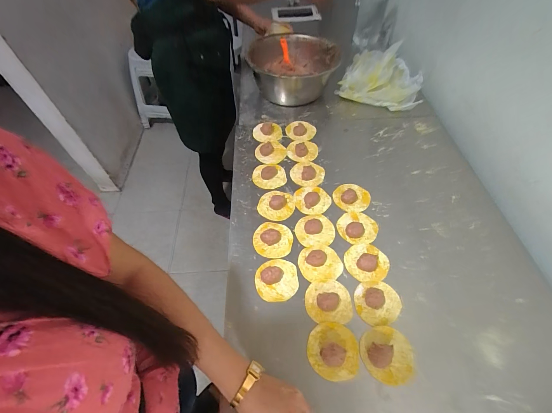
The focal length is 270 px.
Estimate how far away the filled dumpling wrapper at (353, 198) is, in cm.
62.3
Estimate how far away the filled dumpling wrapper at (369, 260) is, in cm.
52.7
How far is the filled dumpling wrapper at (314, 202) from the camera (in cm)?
62.0
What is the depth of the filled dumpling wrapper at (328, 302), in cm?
48.0
